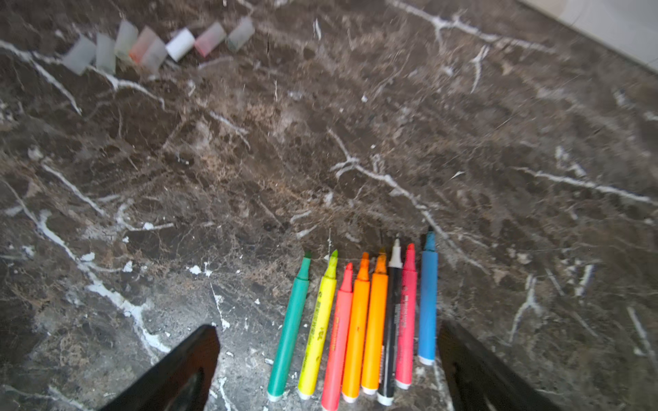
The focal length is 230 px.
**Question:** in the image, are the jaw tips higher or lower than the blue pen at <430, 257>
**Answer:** The jaw tips are lower in the image.

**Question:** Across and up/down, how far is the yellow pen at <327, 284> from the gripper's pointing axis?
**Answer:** The alignment correction needed for the yellow pen at <327, 284> in the gripper's frame is 1mm to the left and 77mm down.

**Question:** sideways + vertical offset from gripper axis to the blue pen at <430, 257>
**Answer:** The in-plane displacement from the gripper axis to the blue pen at <430, 257> amounts to 103mm to the right and 62mm down.

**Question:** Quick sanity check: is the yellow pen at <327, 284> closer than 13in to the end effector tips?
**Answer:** yep

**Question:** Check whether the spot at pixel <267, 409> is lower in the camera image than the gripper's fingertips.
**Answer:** Yep.

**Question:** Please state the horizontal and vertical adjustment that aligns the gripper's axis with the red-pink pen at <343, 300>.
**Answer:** Move the gripper 14mm to the right and 88mm down.

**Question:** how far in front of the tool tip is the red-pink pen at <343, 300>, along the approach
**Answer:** About 97mm along the axis.

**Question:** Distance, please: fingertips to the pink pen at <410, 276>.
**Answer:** Approximately 156mm.

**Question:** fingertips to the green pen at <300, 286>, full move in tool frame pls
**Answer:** In the tool frame, the offset from the fingertips to the green pen at <300, 286> is 28mm to the left, 76mm down and 102mm forward.

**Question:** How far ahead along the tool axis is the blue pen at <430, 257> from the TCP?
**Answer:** 125mm in the pointing direction.

